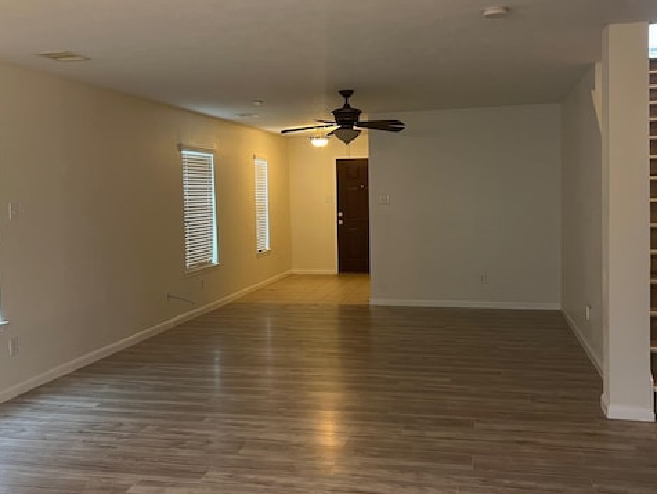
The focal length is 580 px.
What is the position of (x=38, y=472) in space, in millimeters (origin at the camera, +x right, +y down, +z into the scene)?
(-1512, 1170, 3129)

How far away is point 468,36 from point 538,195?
12.3ft

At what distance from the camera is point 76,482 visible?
9.88 ft

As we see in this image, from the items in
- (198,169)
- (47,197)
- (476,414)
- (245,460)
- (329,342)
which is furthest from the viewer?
(198,169)

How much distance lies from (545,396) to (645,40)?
2386 mm

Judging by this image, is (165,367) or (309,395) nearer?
(309,395)

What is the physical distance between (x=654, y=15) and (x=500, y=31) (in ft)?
2.82

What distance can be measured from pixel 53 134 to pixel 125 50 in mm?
1243

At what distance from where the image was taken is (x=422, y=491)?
2815mm

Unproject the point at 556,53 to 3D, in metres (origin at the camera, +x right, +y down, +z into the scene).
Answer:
(1.67, -1.41, 4.17)

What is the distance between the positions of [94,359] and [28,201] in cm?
157

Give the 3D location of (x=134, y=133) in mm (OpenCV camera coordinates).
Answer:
(-1912, -1124, 5732)

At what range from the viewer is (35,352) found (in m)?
4.54

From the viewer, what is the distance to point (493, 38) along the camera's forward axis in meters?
3.69

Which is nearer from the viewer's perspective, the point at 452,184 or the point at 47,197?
the point at 47,197

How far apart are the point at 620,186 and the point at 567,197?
2.99 metres

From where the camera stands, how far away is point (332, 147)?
1025cm

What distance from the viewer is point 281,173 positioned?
32.8 ft

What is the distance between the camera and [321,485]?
2916mm

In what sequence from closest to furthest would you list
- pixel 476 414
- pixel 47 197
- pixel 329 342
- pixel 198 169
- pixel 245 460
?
pixel 245 460 < pixel 476 414 < pixel 47 197 < pixel 329 342 < pixel 198 169

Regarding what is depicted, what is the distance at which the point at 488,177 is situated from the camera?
7087mm

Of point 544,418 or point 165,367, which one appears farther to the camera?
point 165,367

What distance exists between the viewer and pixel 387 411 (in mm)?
3859
